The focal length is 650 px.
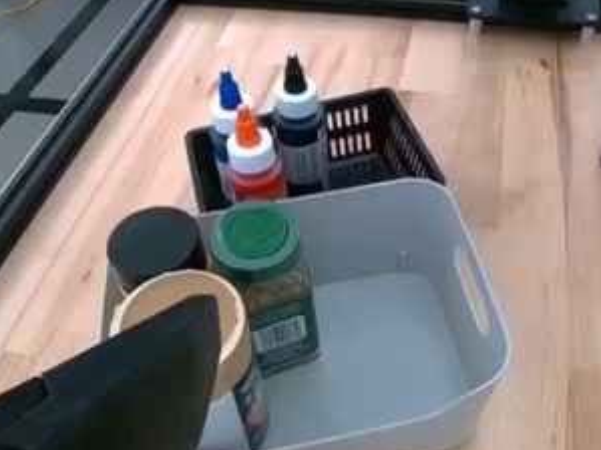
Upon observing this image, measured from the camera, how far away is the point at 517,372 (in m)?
0.375

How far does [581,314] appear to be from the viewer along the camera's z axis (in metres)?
0.396

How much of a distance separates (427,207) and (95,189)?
0.268 meters

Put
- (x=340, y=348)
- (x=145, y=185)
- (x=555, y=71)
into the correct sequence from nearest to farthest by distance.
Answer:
(x=340, y=348) → (x=145, y=185) → (x=555, y=71)

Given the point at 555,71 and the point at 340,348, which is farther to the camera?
the point at 555,71

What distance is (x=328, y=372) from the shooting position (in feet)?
1.275

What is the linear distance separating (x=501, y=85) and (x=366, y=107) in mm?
150

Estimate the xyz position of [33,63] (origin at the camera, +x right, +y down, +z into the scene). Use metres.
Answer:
(-0.848, -0.520, 2.168)

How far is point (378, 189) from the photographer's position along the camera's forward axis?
0.376 m

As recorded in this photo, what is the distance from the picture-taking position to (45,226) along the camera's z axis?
1.620 feet

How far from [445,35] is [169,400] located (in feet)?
1.916

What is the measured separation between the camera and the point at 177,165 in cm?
52.5

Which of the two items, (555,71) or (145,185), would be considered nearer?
(145,185)

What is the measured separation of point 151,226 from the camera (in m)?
0.323

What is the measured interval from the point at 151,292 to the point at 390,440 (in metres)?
0.137

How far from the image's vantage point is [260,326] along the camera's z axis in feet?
1.143

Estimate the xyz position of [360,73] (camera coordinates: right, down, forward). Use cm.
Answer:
(5.6, -13.8, 58.6)
